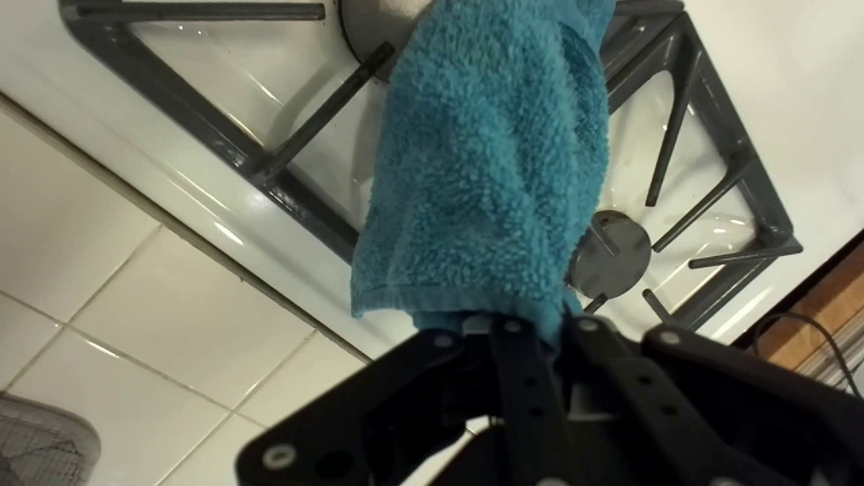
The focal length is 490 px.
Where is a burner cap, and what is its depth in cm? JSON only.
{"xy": [604, 274], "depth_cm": 37.7}
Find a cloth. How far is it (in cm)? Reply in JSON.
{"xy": [493, 159], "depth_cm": 13.6}
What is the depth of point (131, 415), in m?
0.308
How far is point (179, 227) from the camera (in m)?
0.285
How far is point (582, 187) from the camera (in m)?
0.144
